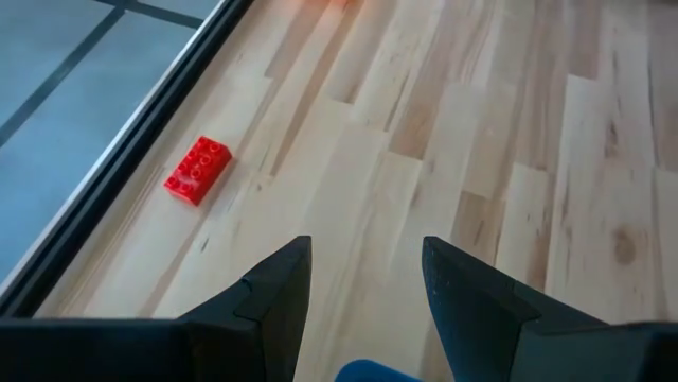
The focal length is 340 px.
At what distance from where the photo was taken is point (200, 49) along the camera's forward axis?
0.394 metres

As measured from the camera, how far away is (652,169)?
33.9 cm

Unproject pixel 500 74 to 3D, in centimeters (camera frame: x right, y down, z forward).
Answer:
(18.4, -13.8, 39.4)

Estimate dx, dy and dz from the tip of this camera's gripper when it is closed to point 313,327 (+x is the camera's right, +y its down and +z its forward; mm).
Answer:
(-33, 89, 169)

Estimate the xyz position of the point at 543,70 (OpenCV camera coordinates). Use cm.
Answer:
(23.6, -14.4, 39.6)

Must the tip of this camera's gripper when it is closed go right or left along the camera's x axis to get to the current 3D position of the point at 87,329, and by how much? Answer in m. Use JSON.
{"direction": "left", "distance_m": 0.036}

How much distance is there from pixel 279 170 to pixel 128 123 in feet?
0.558

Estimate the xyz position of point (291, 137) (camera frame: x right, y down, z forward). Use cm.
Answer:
(-5.1, -5.9, 35.9)

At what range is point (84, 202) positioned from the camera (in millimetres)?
316

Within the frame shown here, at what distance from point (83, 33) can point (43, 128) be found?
0.572 m

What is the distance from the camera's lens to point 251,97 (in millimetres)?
382

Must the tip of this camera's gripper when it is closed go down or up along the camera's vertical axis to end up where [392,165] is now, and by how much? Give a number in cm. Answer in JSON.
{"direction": "up", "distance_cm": 4.8}

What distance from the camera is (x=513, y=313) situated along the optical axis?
6.1cm

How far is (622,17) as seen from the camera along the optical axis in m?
0.431

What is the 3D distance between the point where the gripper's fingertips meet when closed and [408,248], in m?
0.205

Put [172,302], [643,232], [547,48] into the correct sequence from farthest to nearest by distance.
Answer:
[547,48] > [643,232] > [172,302]

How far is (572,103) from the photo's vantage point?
37.5 centimetres

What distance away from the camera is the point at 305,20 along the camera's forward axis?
0.436 m

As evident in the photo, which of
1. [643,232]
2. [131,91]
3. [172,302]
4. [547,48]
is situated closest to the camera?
[172,302]

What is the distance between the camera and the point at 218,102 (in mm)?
380

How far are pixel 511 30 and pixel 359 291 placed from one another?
373 mm

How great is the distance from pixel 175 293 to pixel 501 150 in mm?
337

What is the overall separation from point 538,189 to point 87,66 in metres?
1.938

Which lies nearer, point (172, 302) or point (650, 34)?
point (172, 302)

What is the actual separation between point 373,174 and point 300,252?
25.3 cm

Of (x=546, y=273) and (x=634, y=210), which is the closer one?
(x=546, y=273)

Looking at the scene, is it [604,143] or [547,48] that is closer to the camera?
[604,143]
